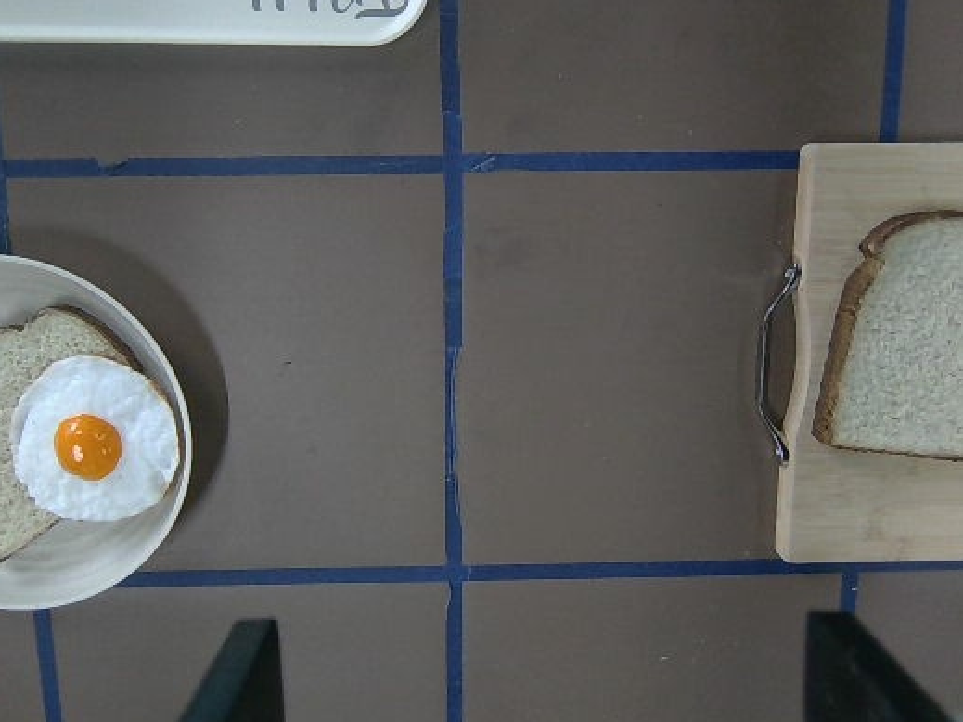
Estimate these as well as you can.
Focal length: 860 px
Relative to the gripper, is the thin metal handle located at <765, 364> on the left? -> no
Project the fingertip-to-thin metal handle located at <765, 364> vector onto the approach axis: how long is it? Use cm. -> Roughly 33.4 cm.
